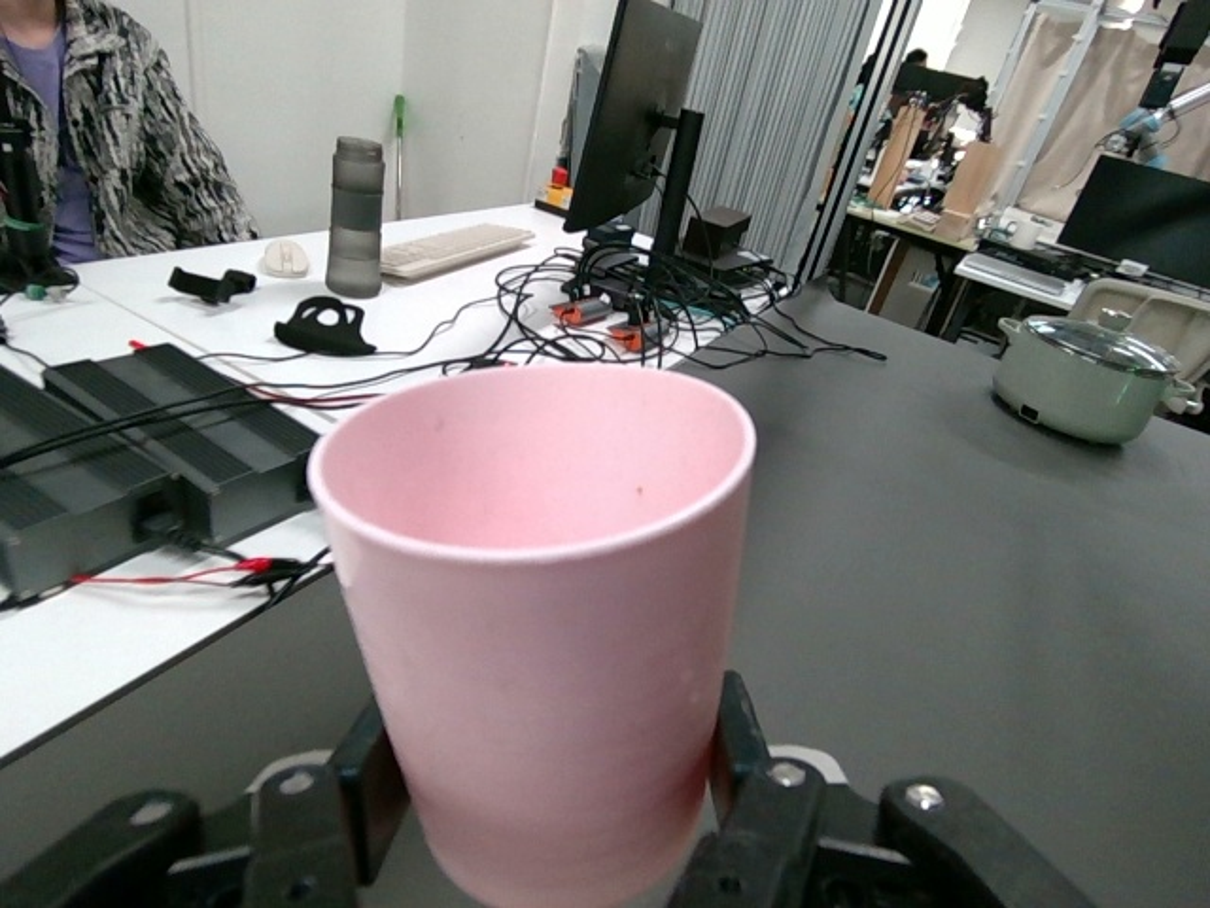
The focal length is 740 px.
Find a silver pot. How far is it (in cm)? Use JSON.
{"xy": [1086, 379], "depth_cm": 113.1}
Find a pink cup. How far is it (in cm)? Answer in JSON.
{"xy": [535, 521], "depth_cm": 14.5}
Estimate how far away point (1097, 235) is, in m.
2.644
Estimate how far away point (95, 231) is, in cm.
131.7
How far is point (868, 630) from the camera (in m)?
0.655
